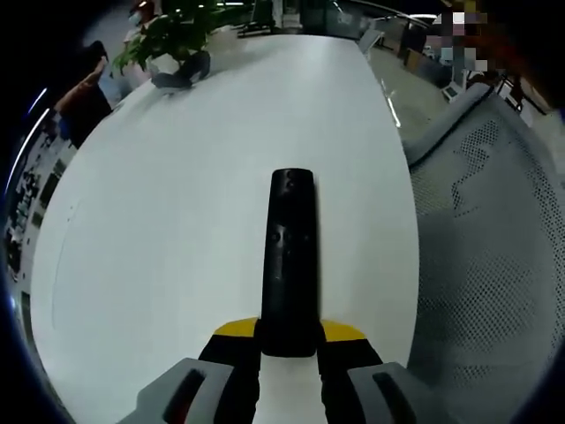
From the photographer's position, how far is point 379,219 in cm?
15.9

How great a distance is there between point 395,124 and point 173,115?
39.5 cm

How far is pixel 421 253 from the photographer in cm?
14.5

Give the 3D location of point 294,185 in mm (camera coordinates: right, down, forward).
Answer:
(2, -31, 142)

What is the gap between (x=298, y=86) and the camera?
0.28m

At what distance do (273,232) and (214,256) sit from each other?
5.9 centimetres

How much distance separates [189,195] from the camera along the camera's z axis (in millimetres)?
174

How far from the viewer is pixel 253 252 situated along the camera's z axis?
0.490 ft

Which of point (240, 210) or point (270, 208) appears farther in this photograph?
point (240, 210)

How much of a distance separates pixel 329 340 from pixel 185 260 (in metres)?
0.14

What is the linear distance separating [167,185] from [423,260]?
0.28 metres

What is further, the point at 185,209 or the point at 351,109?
the point at 351,109

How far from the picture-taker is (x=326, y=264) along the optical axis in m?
0.14

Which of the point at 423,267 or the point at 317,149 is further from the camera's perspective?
the point at 317,149

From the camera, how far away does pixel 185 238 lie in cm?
15.5

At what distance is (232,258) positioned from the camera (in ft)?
0.48

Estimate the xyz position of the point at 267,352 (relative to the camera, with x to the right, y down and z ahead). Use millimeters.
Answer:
(-16, 82, 101)
